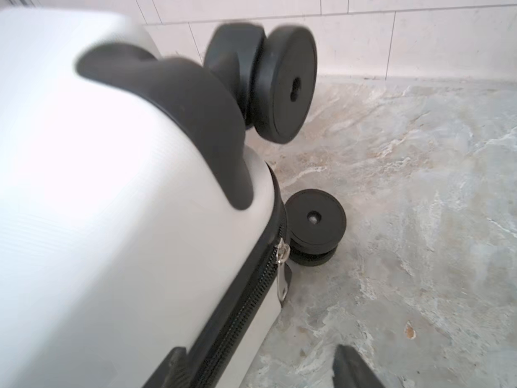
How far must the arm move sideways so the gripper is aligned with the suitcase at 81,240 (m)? 0.057 m to the left
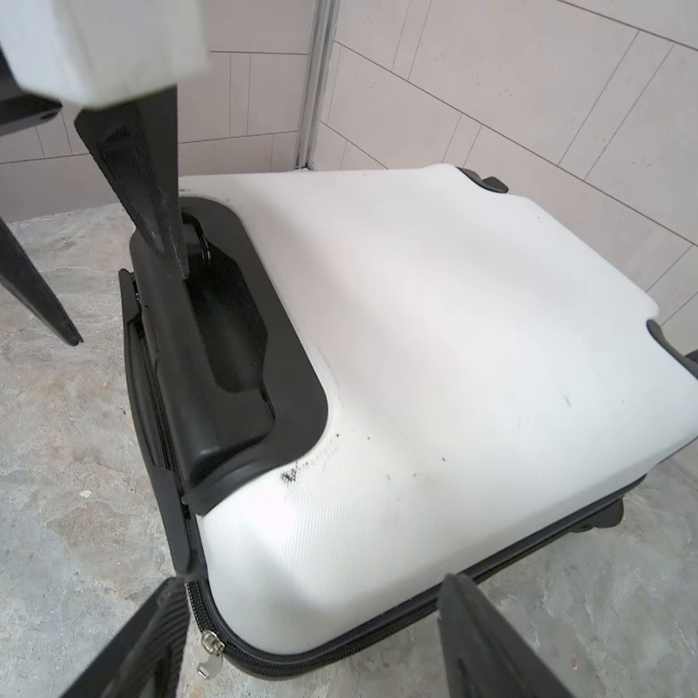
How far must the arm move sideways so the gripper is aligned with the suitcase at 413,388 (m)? 0.046 m to the right
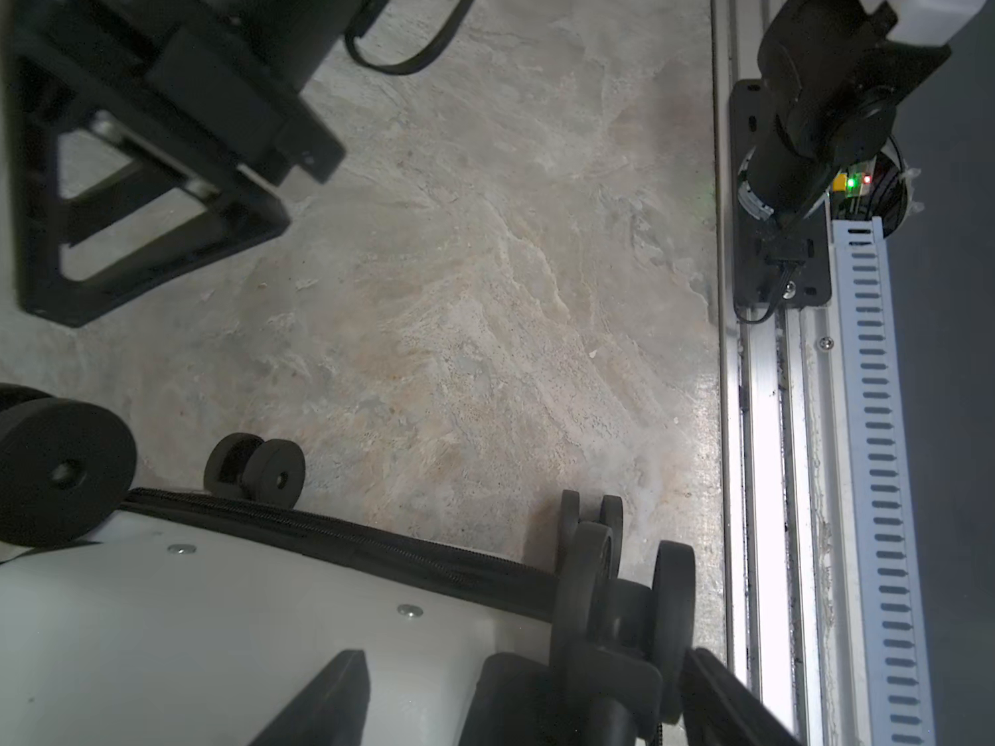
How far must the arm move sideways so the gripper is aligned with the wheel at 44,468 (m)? 0.198 m to the left
